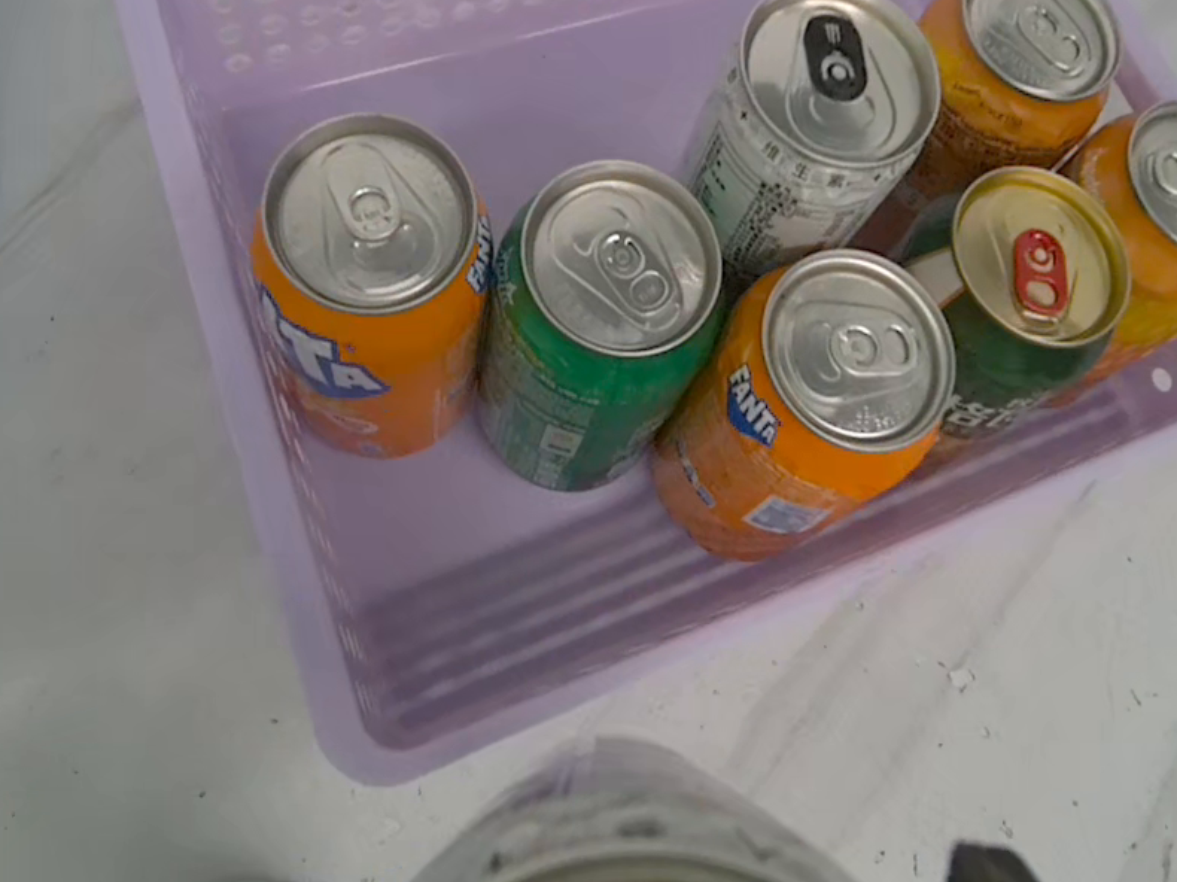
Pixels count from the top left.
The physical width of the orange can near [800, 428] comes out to 57 millimeters.
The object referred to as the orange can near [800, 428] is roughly 105 millimeters long.
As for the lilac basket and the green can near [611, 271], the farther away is the lilac basket.
